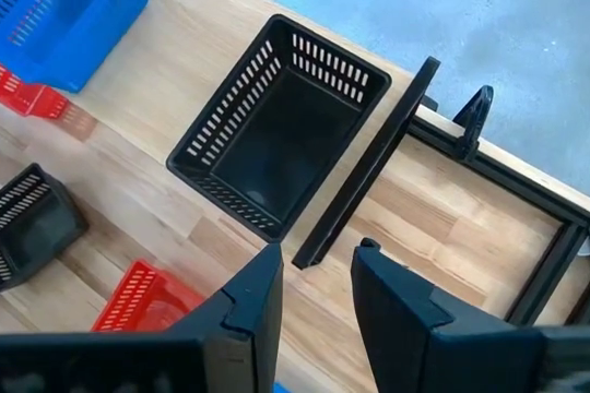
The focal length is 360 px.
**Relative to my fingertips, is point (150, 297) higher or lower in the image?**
lower

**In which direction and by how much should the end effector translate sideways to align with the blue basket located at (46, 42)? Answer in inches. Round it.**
11 inches to the left

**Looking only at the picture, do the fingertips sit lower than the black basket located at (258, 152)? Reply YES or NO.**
YES

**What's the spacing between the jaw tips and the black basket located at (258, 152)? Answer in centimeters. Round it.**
22 centimeters

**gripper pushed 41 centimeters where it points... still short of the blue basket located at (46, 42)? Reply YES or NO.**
NO

